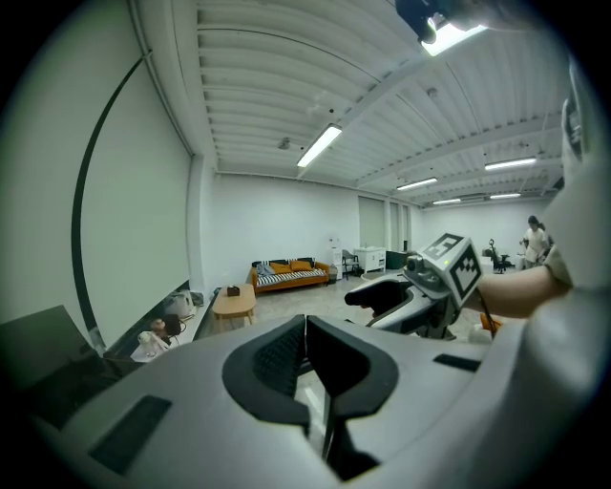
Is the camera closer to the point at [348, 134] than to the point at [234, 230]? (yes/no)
Yes
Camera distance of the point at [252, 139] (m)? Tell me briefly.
2.16 m.
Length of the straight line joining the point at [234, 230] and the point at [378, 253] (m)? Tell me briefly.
My estimate is 4.31 m.
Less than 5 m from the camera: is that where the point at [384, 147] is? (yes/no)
Yes
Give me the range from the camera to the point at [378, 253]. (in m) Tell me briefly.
Somewhere near 4.46 m.
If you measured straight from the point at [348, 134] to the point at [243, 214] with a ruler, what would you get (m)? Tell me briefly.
Best guess: 2.75 m.
